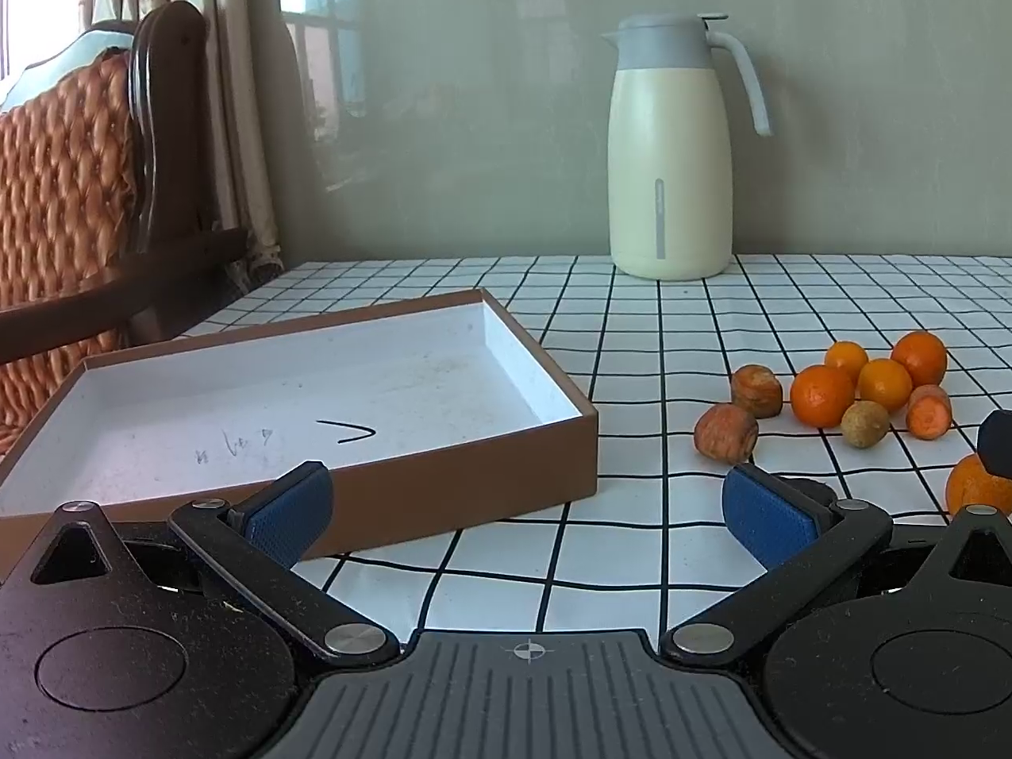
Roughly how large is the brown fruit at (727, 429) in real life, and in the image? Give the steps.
True span ~ 3.0 cm
Opposite edges: (714, 460), (738, 406)
Apparent span = sqrt((738 - 714)**2 + (460 - 406)**2) = 59 px
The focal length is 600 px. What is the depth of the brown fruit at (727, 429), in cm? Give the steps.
Depth = focal length * true span / apparent span = 600 * 3.0 / 59 = 30.5 cm
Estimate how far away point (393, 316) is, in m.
0.434
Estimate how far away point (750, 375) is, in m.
0.340
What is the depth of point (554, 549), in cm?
24.8
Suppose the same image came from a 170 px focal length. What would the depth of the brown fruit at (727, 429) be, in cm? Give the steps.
Depth = focal length * true span / apparent span = 170 * 3.0 / 59 = 8.6 cm
